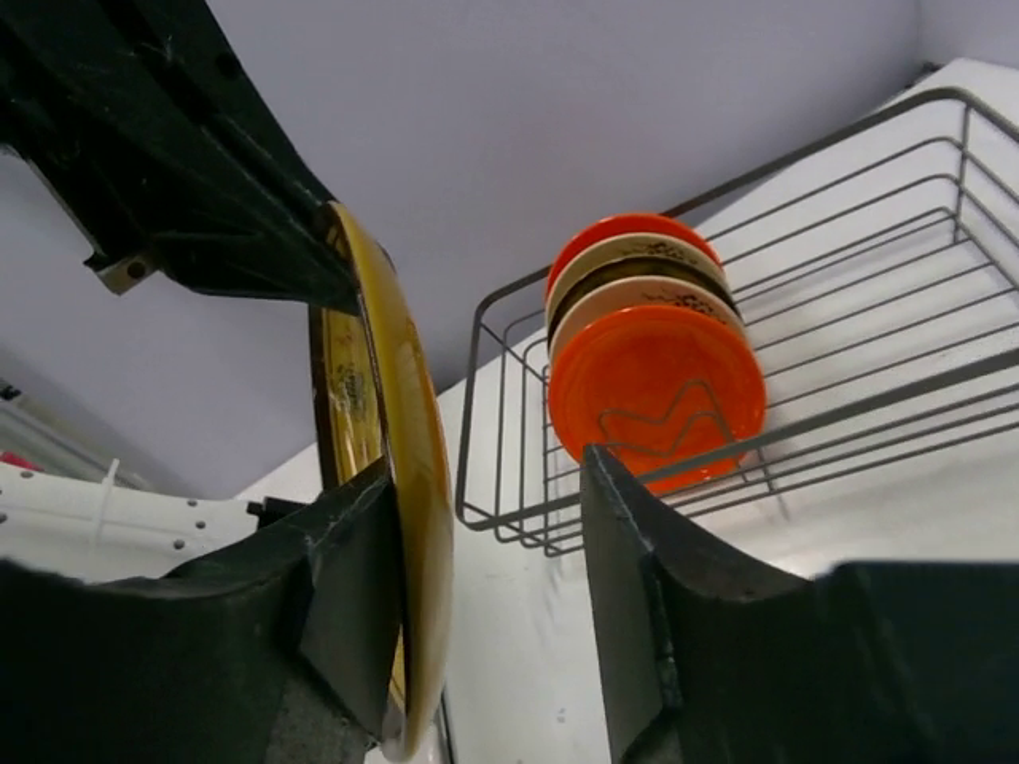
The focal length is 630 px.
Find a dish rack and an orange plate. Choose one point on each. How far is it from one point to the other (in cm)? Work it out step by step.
Dish rack: at (876, 277), depth ≈ 50.3 cm
Orange plate: at (645, 370), depth ≈ 43.2 cm
Difference in the image plane ≈ 21.6 cm
Depth difference = 50.3 - 43.2 = 7.1 cm
Total distance = √(difference in the image plane² + depth difference²) = √(21.6² + 7.1²) = 22.7 cm
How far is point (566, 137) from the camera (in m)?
0.641
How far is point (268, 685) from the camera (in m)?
0.064
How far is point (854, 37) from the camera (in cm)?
64.9
